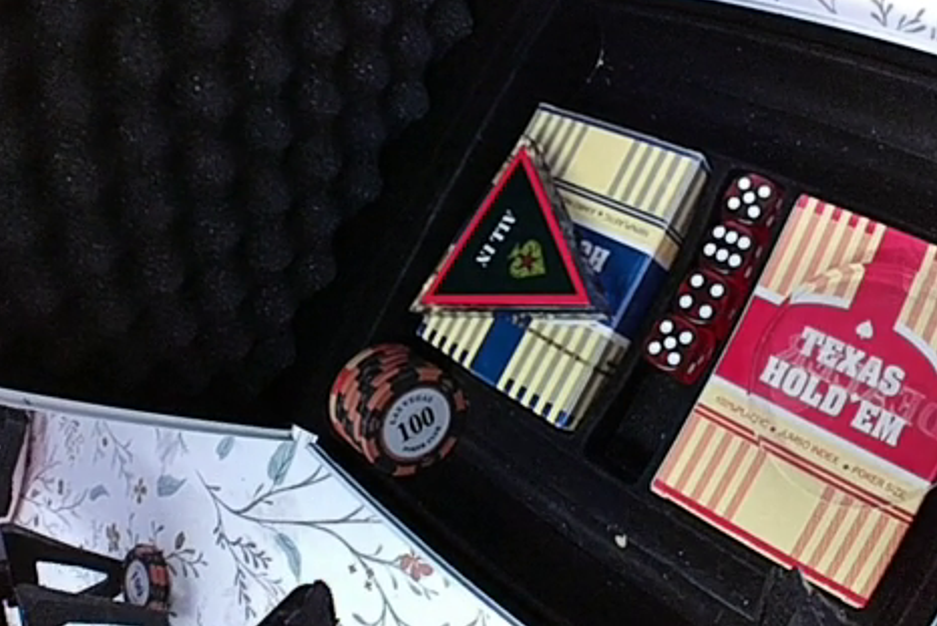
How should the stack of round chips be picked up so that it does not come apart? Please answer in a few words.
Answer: Grip both ends, pressing gently inward.
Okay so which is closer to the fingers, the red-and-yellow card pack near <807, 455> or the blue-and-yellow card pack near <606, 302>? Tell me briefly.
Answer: Nearer: the red-and-yellow card pack
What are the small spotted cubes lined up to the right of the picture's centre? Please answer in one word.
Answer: Dice
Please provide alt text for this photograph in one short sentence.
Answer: An open black-lined case holds poker equipment beside a floral-patterned surface.
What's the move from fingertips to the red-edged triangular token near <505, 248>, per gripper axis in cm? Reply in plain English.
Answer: Looks like 1.1 centimetres to the left, 0.3 centimetres up and 13.0 centimetres forward.
